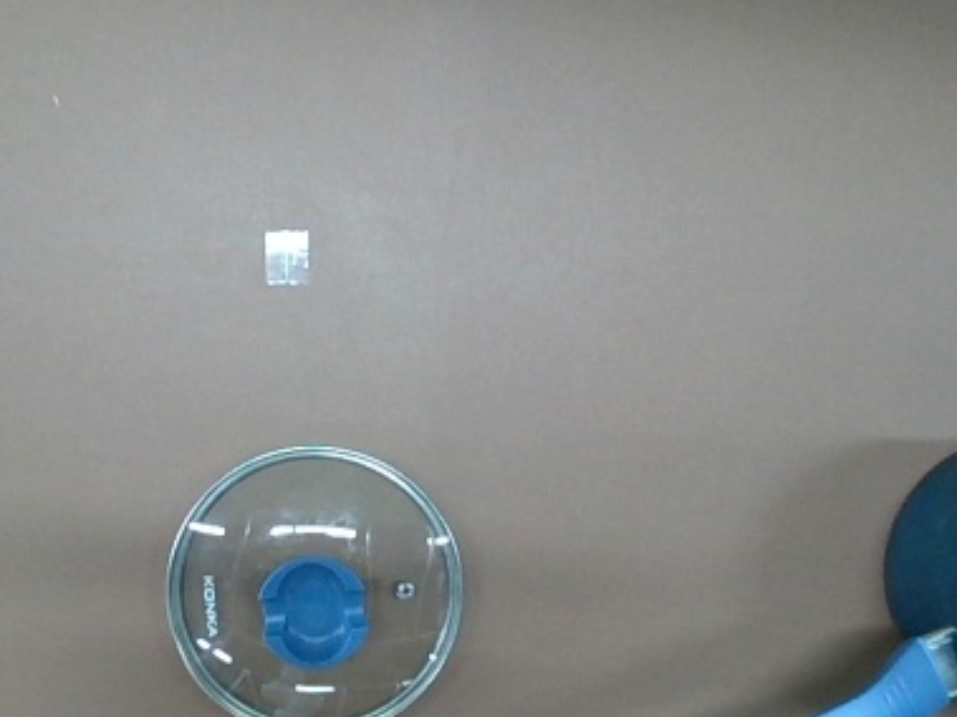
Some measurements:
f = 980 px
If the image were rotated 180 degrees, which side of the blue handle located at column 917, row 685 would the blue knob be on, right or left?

right

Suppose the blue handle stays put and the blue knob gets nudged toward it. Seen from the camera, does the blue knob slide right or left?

right

